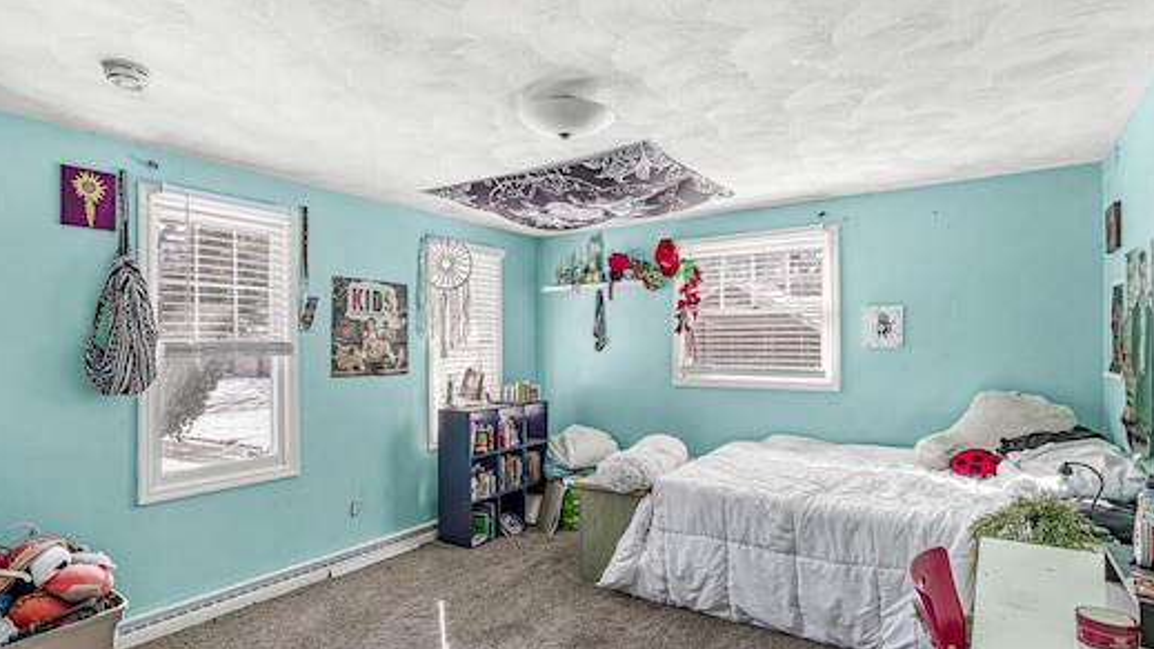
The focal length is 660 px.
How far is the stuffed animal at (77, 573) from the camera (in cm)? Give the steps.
Endpoints: (29, 566), (114, 583)
Physical size ≈ 32.2 cm
Apparent size = sqrt((114 - 29)^2 + (583 - 566)^2) = 87 px
Depth = focal length * physical size / apparent size = 660 * 32.2 / 87 = 244.3 cm
